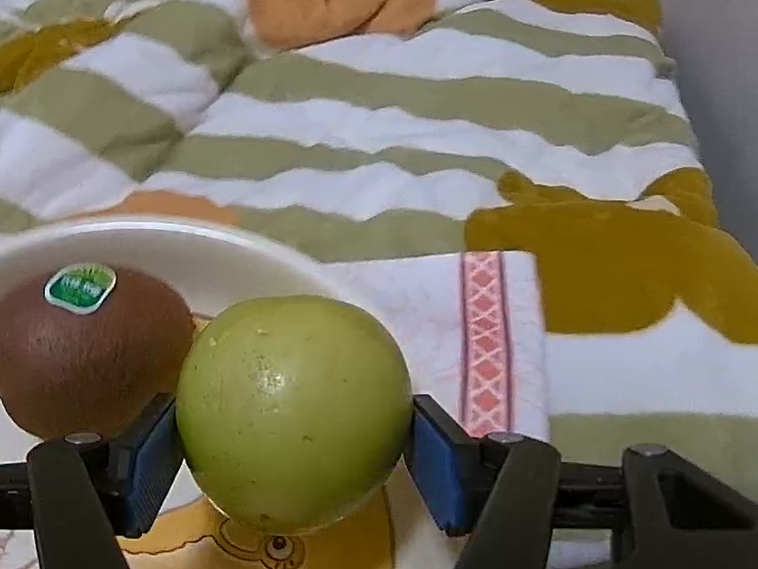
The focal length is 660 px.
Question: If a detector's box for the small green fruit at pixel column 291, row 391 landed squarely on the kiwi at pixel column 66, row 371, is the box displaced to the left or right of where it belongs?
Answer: left

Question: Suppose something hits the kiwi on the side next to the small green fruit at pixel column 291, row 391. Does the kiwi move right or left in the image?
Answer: left

